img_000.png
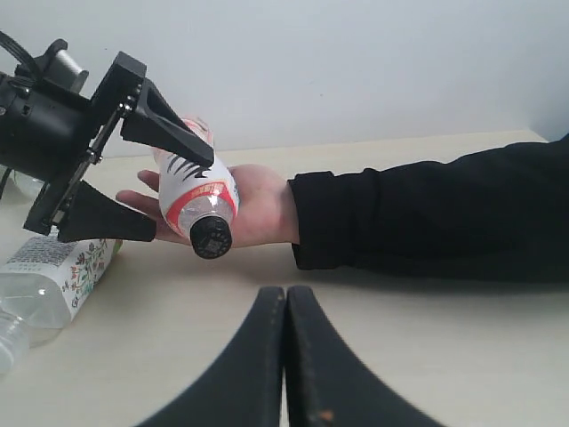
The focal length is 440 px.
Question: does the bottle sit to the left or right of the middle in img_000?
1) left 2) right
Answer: 1

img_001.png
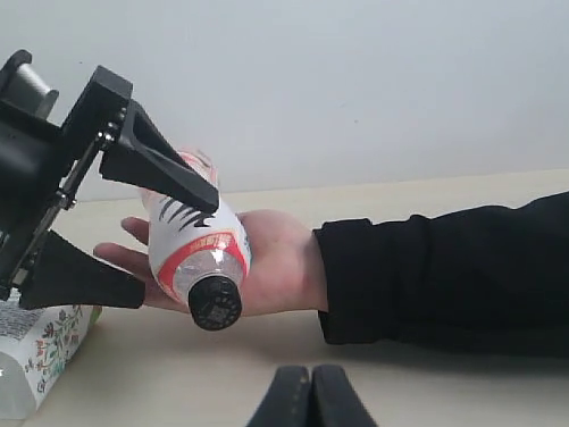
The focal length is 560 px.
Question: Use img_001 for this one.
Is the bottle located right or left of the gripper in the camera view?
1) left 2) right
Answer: 1

